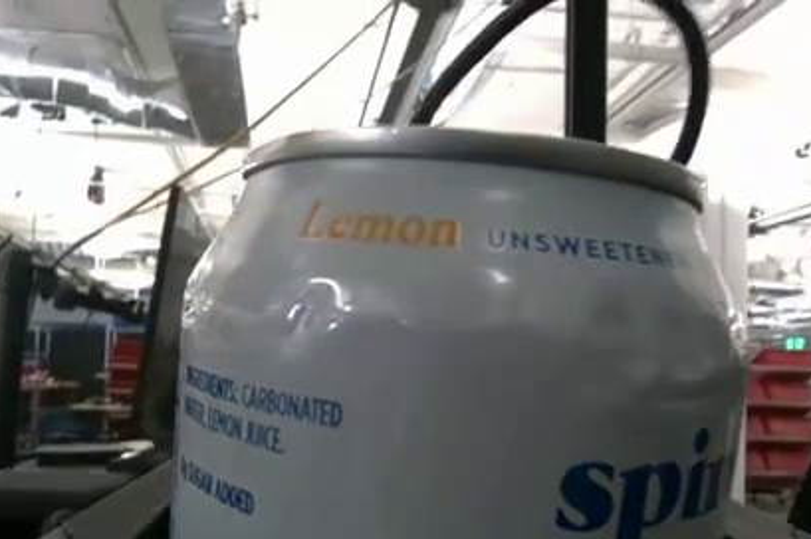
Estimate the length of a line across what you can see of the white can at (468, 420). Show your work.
True size ≈ 5.8 cm
Edges: (177, 420), (738, 420)
Apparent size = 738 - 177 = 561 px
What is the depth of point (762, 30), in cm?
300.3
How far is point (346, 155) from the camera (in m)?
0.063
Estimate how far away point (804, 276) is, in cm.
460.5
